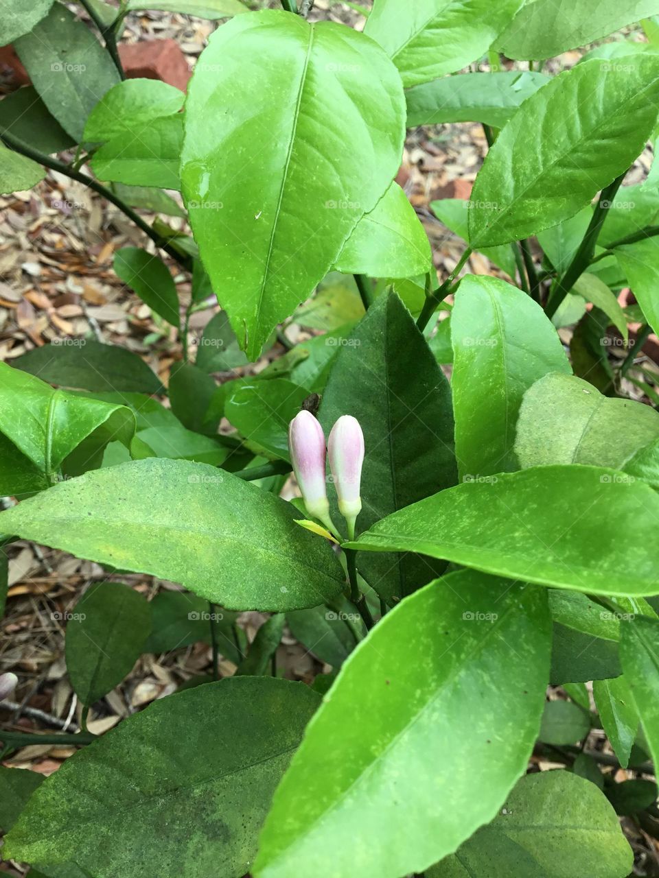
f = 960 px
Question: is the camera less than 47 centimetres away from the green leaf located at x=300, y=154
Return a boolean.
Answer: true

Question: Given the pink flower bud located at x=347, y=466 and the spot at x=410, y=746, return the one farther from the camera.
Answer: the pink flower bud located at x=347, y=466

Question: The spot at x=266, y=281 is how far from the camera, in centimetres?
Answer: 21.1 centimetres

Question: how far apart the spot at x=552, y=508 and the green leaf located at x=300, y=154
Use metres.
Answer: 0.095 metres

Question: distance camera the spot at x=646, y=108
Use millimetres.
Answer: 237 millimetres

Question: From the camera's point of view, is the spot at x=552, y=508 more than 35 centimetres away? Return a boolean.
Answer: false

